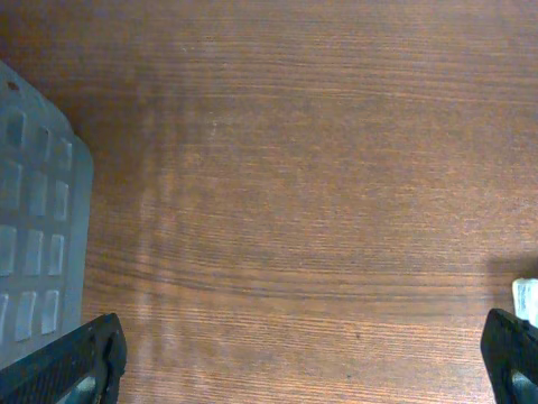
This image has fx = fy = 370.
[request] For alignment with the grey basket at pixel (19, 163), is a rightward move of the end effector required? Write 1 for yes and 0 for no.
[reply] 0
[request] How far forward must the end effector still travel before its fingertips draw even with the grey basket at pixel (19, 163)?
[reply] 134 millimeters
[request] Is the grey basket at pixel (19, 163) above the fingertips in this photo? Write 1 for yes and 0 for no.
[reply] 1
